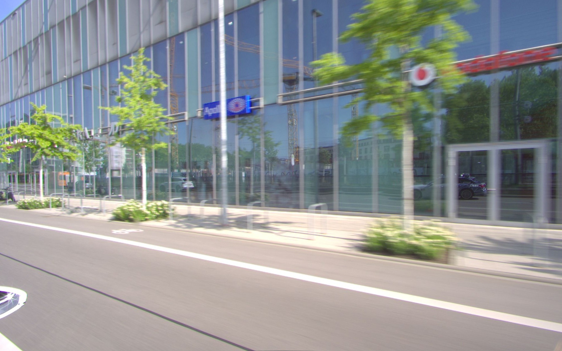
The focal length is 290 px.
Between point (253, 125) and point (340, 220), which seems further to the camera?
point (253, 125)

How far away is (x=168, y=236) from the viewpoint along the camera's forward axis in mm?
8021

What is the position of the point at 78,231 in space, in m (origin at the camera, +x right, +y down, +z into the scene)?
(-6.15, 1.62, 8.73)

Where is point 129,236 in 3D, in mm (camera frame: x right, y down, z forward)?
(-4185, 1614, 7940)

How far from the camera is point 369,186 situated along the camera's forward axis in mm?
29339

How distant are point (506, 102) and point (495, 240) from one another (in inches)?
161

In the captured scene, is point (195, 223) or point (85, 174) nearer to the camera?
point (195, 223)

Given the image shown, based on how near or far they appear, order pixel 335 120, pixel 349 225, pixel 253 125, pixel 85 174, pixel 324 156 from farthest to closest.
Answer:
pixel 324 156 → pixel 85 174 → pixel 253 125 → pixel 335 120 → pixel 349 225

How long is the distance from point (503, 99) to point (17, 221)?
57.1ft

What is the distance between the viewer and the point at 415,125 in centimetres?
1192

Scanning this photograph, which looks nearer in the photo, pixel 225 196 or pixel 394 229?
pixel 394 229

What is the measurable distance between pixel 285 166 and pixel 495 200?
69.8 metres

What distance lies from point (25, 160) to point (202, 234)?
29.6 m

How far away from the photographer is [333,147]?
1143 centimetres

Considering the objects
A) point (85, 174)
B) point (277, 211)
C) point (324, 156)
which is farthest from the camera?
point (324, 156)

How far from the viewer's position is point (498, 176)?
852 centimetres

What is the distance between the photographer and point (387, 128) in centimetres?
693

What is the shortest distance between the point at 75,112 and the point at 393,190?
25659 mm

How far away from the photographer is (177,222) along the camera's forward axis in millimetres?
10315

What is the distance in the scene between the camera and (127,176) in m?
21.0

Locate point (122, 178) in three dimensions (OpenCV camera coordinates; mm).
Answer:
(-10552, 207, 19184)

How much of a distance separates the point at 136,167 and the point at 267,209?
34.9 feet

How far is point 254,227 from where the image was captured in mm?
9204
